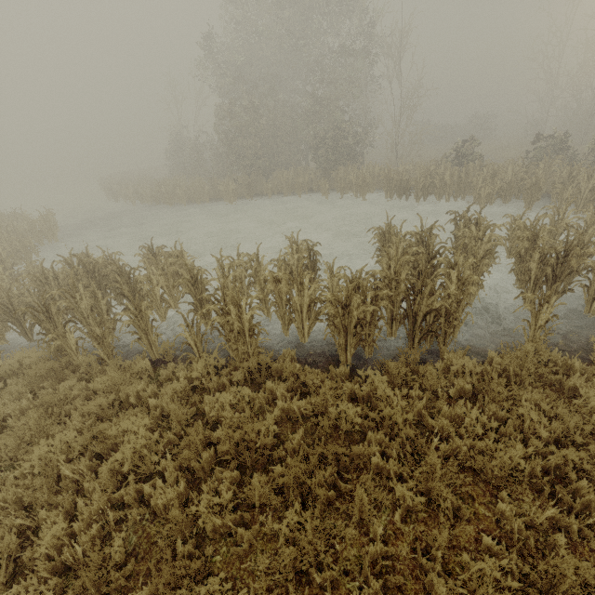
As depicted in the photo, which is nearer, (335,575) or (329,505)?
(335,575)

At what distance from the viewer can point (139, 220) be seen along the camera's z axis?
68.9 ft

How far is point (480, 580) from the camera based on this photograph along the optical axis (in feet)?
9.78

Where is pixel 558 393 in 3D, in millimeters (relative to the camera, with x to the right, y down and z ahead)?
(4349, 1605, 4961)

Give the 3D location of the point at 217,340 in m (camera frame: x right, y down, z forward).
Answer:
(-2.01, 1.08, 7.44)

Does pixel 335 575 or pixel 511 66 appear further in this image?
pixel 511 66

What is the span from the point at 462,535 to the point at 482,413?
166cm

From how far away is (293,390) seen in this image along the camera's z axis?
5676mm

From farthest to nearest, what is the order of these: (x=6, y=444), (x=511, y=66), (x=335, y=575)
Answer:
(x=511, y=66) → (x=6, y=444) → (x=335, y=575)

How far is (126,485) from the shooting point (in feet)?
14.5

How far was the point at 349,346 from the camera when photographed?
5.95m

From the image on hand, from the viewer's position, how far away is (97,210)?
88.2ft

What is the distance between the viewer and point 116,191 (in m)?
27.3

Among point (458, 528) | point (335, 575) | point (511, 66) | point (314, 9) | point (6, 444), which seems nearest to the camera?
point (335, 575)

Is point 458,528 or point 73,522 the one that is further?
point 73,522

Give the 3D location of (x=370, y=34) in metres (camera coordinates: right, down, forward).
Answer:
(5.10, -18.36, 20.80)

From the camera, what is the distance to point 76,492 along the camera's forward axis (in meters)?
4.41

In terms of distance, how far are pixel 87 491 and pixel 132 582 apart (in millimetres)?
1483
